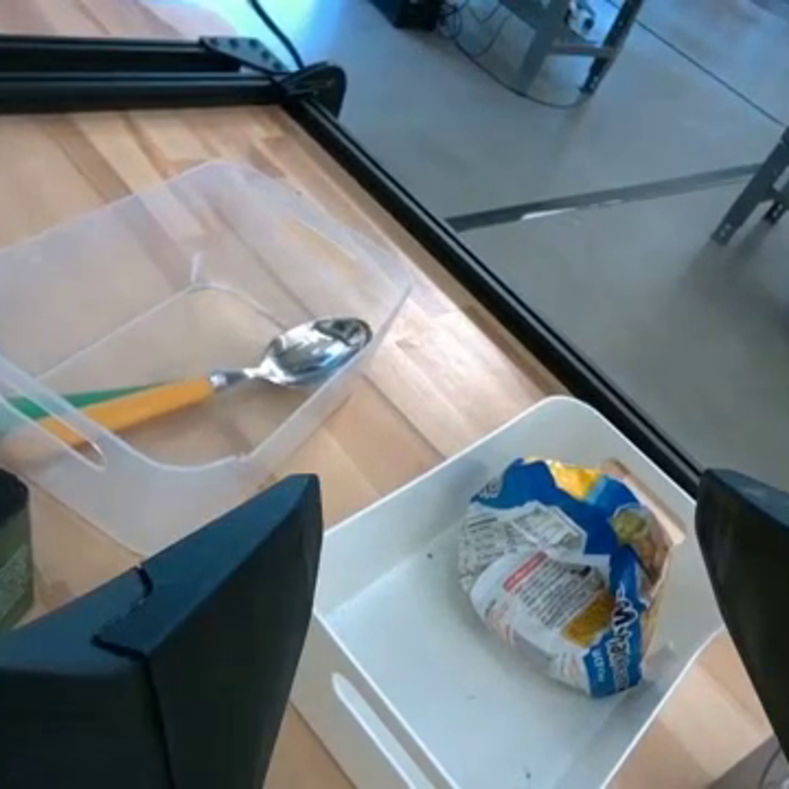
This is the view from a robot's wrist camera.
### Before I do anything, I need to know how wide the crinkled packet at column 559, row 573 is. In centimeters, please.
Approximately 8.8cm.

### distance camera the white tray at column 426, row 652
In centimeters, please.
The camera is 33.9cm from the white tray at column 426, row 652.

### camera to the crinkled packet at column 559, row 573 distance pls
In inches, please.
Close to 12.3in.

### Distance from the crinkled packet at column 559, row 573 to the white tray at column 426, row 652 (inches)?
About 3.1in, straight-line.

